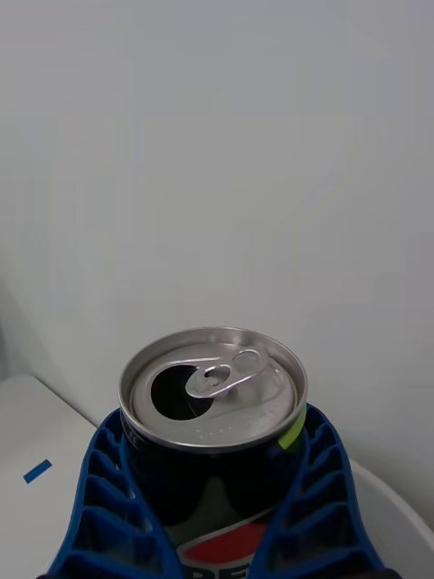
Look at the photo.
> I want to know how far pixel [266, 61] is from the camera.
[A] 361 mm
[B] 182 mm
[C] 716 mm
[B] 182 mm
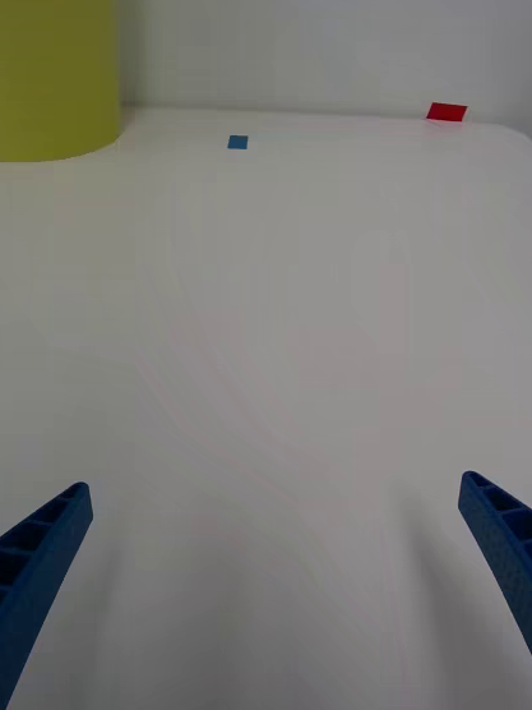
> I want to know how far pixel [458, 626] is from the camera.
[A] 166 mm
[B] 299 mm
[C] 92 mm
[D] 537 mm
[A] 166 mm
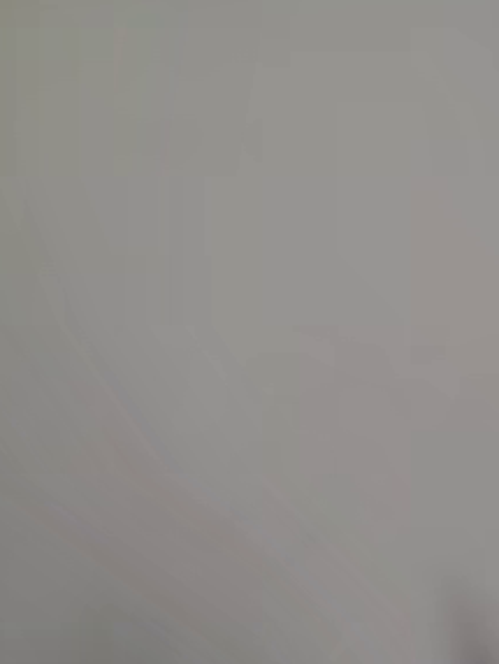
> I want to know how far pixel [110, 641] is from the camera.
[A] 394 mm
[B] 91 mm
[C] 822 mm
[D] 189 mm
[D] 189 mm
